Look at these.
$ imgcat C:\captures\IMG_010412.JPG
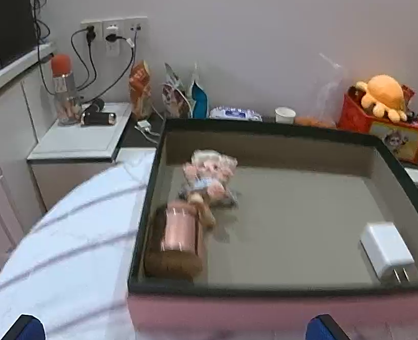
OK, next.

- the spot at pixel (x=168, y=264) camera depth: 0.23 m
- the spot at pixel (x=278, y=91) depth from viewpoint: 1.20 m
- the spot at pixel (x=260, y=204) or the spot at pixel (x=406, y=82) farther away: the spot at pixel (x=406, y=82)
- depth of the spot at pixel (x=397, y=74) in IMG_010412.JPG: 1.12 m
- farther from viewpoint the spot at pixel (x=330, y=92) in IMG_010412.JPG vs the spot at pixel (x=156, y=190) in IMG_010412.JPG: the spot at pixel (x=330, y=92) in IMG_010412.JPG
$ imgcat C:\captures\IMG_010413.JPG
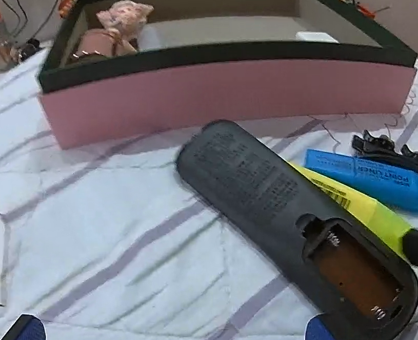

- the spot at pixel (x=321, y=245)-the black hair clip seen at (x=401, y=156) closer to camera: the spot at pixel (x=321, y=245)
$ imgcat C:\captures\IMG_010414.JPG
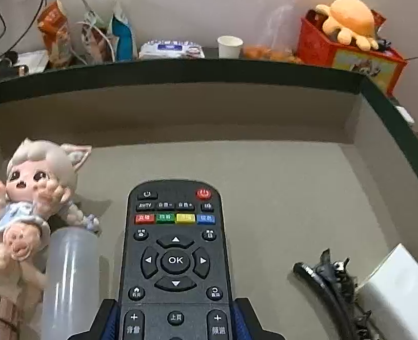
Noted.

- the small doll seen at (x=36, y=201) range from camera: 0.13 m
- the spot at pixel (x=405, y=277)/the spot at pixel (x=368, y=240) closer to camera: the spot at pixel (x=405, y=277)
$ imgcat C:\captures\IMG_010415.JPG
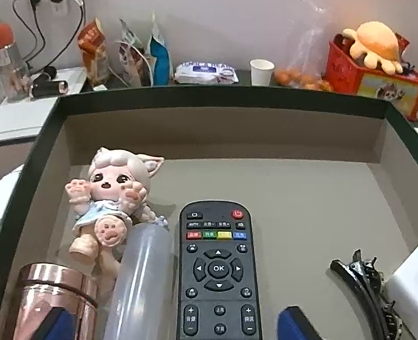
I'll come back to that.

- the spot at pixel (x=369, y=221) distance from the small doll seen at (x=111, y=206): 0.18 m
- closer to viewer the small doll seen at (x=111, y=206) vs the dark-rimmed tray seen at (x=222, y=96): the small doll
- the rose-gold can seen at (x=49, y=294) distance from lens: 0.12 m
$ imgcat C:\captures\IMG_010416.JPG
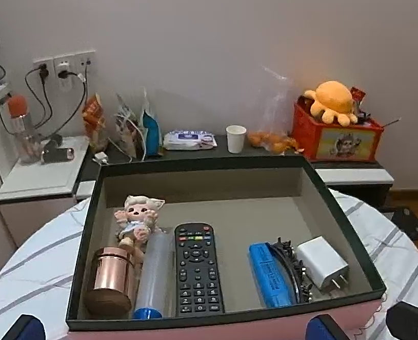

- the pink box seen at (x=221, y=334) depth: 0.23 m
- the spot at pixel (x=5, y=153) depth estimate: 1.00 m
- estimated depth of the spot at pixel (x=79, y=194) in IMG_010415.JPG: 0.16 m
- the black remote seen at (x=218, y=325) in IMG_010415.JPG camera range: 0.14 m
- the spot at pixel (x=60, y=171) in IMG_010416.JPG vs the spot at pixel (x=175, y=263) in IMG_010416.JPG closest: the spot at pixel (x=175, y=263) in IMG_010416.JPG
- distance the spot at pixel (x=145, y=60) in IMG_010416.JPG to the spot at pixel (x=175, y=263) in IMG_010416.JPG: 0.97 m
